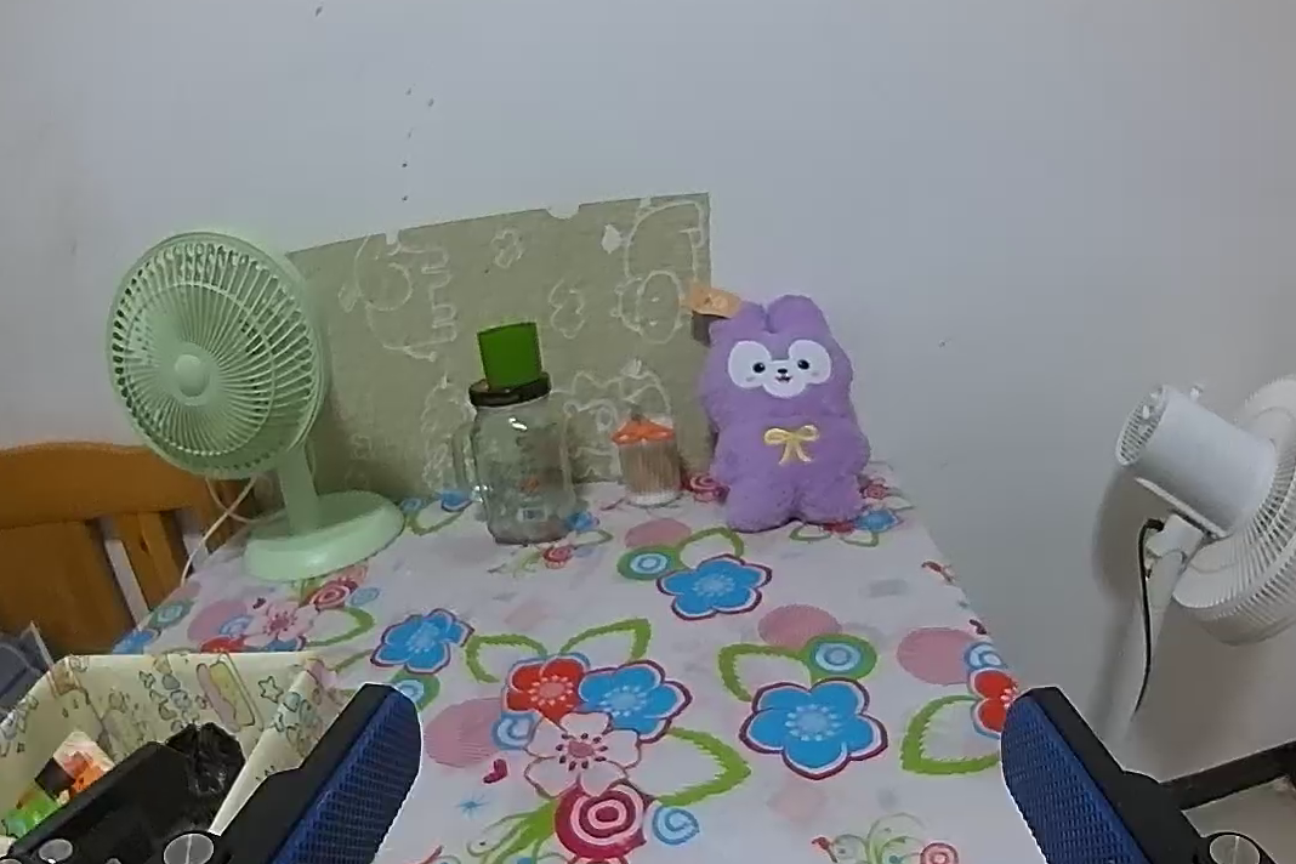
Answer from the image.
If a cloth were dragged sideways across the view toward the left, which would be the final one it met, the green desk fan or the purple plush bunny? the green desk fan
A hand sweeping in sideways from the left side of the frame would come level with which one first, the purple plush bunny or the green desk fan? the green desk fan
